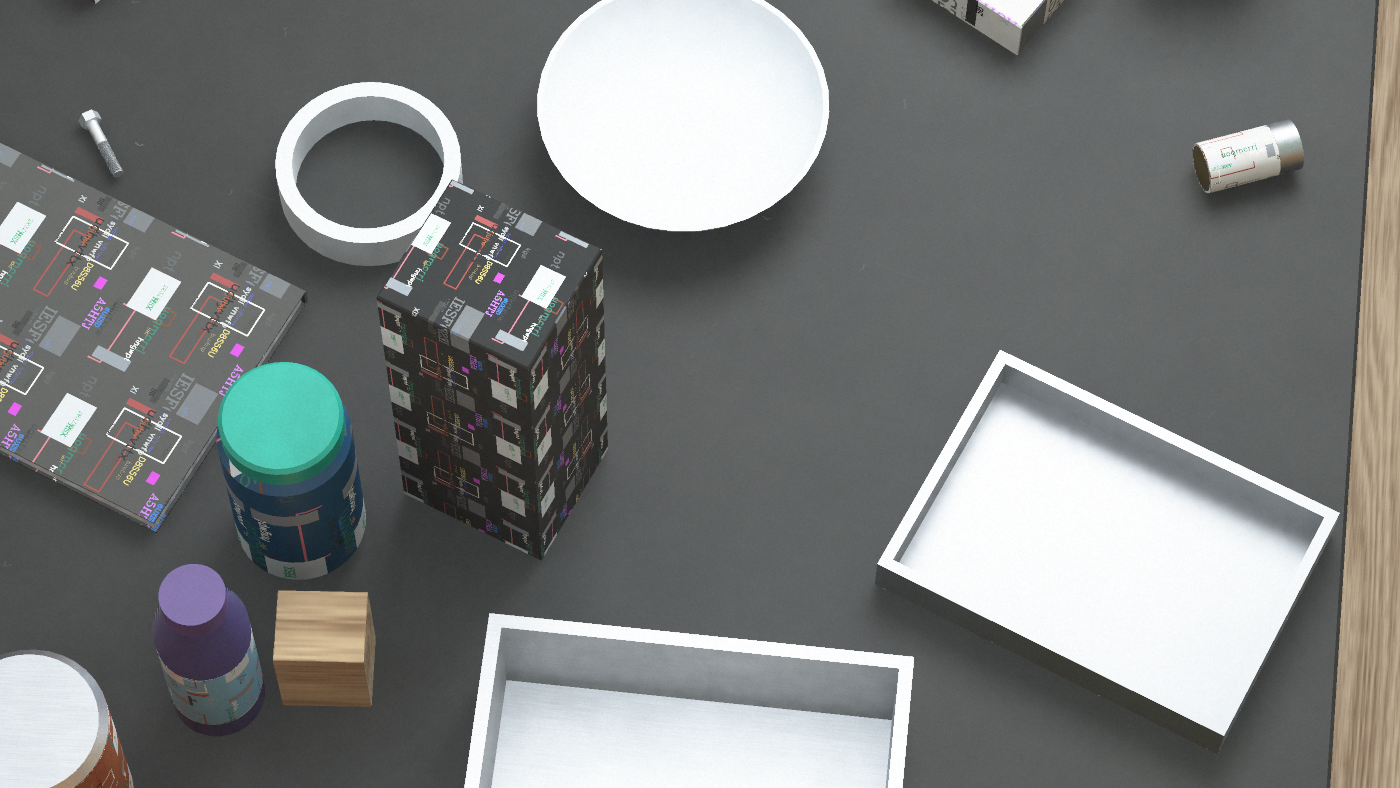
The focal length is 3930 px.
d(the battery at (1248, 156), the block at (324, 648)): 0.53 metres
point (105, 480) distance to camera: 1.89 metres
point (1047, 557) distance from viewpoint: 1.89 metres
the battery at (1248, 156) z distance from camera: 1.96 metres
